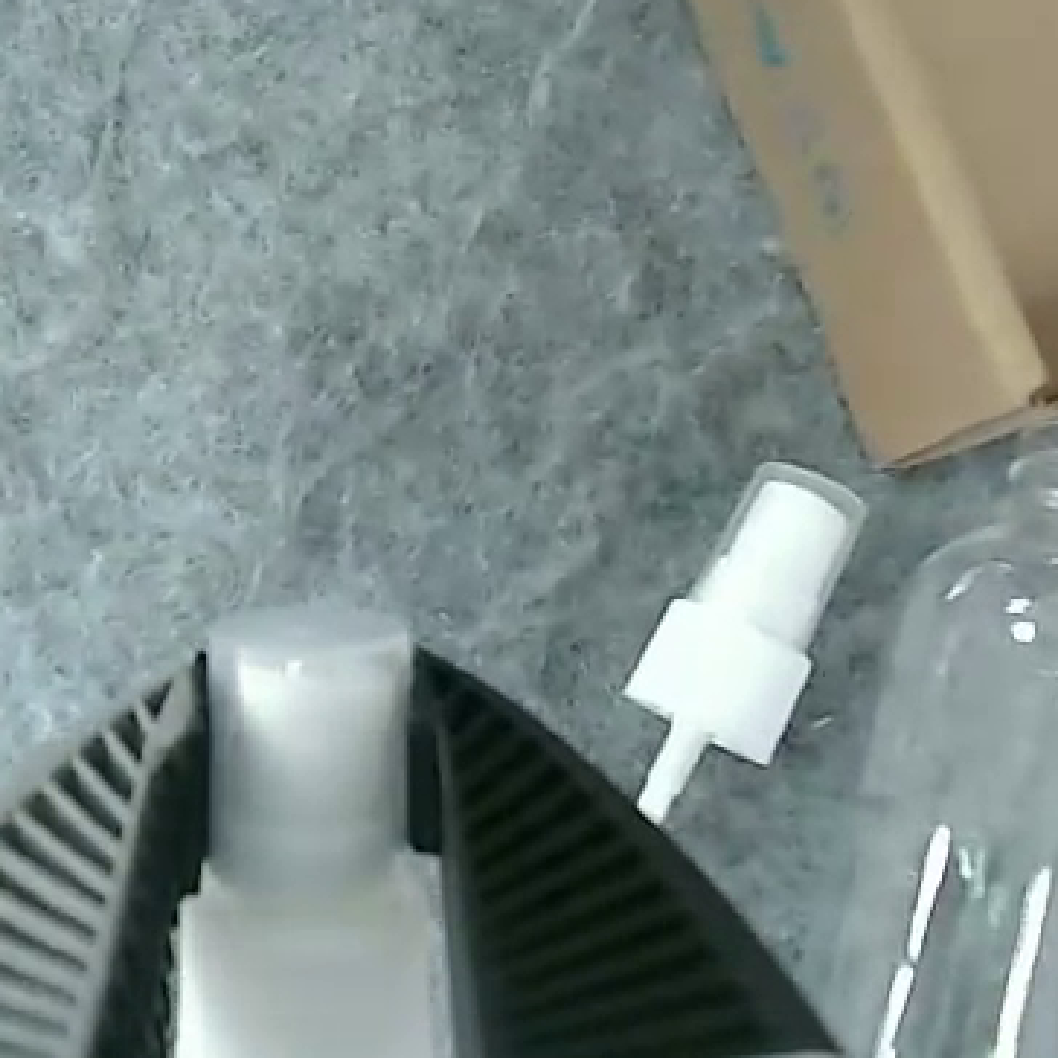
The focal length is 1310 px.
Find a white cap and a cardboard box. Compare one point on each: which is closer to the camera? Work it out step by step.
White cap: pixel (722, 667), depth ~ 18.8 cm
Cardboard box: pixel (1018, 77), depth ~ 21.7 cm
Comparison: 18.8 < 21.7
Closer: white cap
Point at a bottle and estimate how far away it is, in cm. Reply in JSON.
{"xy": [1044, 696], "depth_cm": 19.1}
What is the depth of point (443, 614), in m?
0.203
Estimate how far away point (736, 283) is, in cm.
20.6
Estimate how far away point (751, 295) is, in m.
0.206
